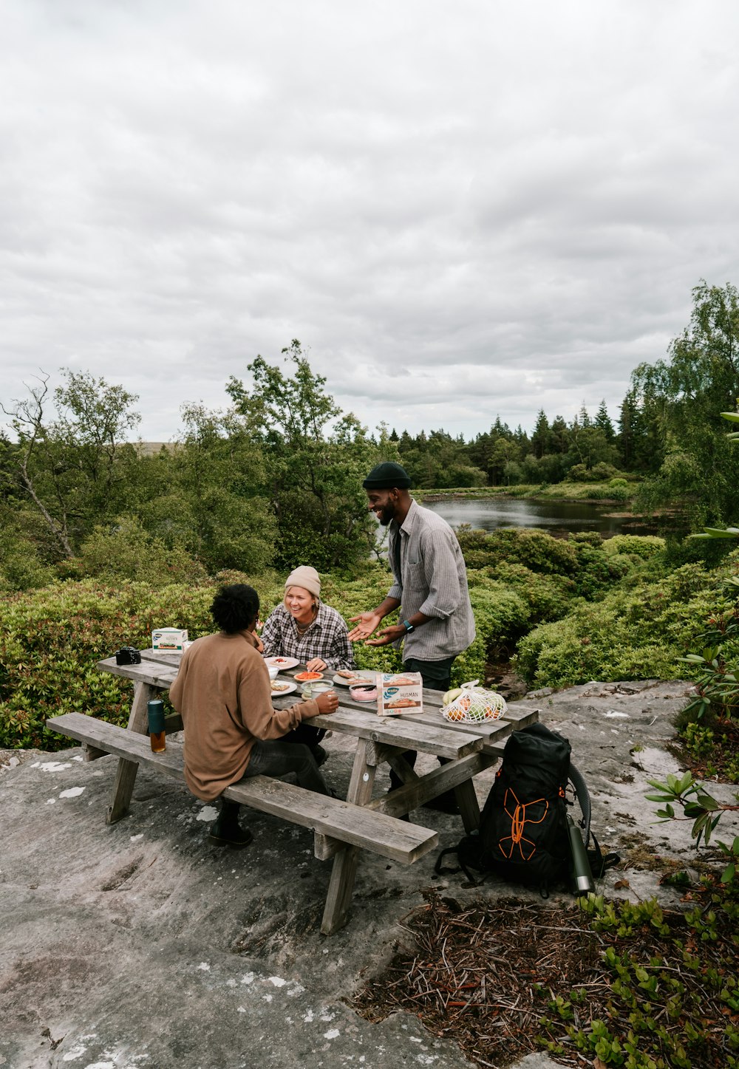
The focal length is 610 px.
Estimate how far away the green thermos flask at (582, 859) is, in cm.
299.4
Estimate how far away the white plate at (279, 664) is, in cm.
433.2
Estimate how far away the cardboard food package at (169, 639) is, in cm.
482.0
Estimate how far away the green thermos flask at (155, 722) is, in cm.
381.4
